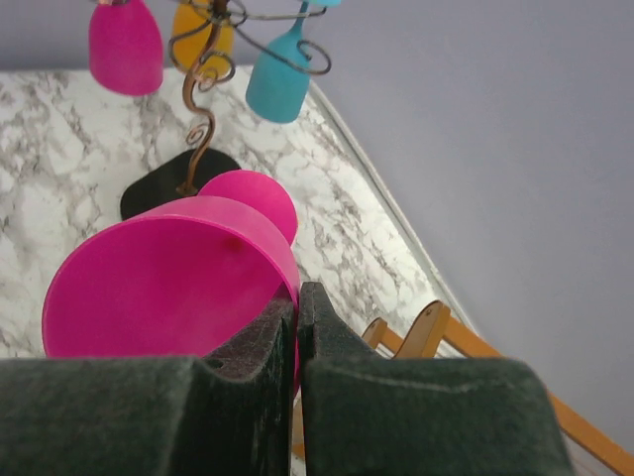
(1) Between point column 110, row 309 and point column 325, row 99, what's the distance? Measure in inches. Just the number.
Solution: 33
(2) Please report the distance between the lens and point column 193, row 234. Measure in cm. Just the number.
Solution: 17
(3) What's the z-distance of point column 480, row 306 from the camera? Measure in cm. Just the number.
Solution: 72
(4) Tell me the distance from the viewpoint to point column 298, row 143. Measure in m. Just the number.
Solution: 0.80
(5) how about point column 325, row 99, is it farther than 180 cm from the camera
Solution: no
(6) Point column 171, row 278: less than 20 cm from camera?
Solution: yes
